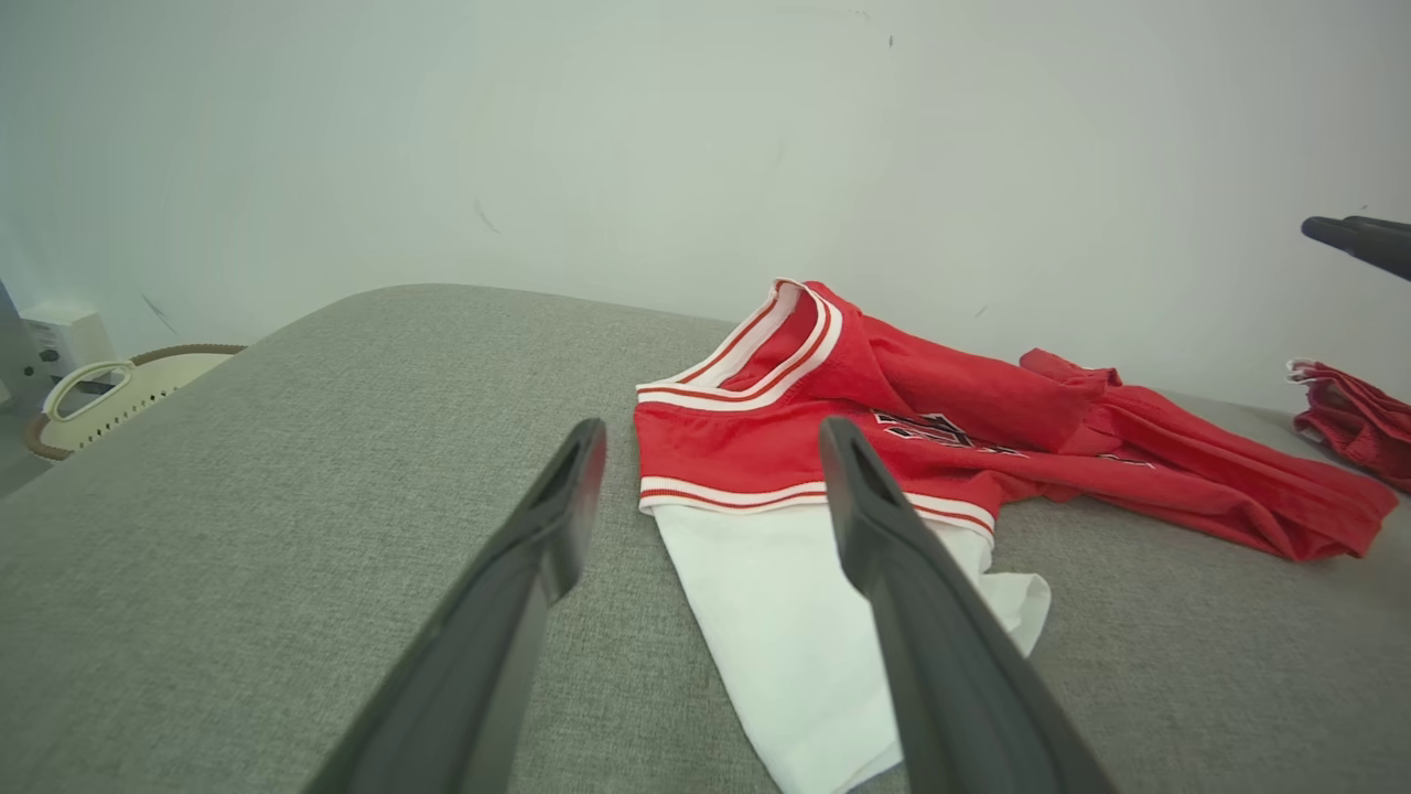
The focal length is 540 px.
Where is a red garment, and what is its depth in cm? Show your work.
Position in the image: (992, 431)
Edges: (637, 388), (1253, 442)
Size in pixels = sqrt((1253 - 637)^2 + (442 - 388)^2) = 618 px
True size: about 33.9 cm
Distance = focal length * true size / size in pixels = 540 * 33.9 / 618 = 29.6 cm
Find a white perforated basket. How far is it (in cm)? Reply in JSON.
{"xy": [163, 367], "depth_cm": 62.3}
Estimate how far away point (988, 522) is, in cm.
22.3
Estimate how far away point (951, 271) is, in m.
0.569
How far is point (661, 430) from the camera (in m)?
0.257
